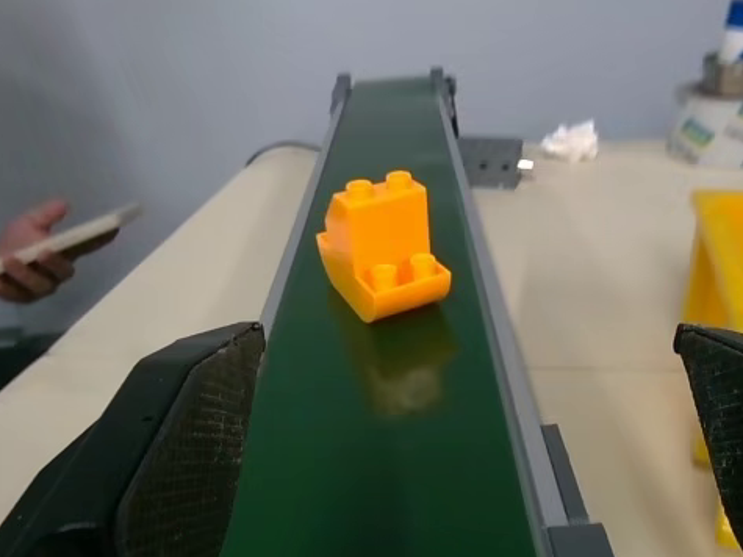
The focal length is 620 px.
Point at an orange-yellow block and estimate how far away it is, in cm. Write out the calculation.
Pixel: (377, 258)
Opposite edges: (360, 179), (399, 312)
Apparent size = sqrt((399 - 360)^2 + (312 - 179)^2) = 139 px
Physical size: about 5.0 cm
Distance = focal length * physical size / apparent size = 620 * 5.0 / 139 = 22.3 cm
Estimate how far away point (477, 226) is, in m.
0.299
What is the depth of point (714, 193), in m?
0.303
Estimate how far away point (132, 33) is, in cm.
83.7
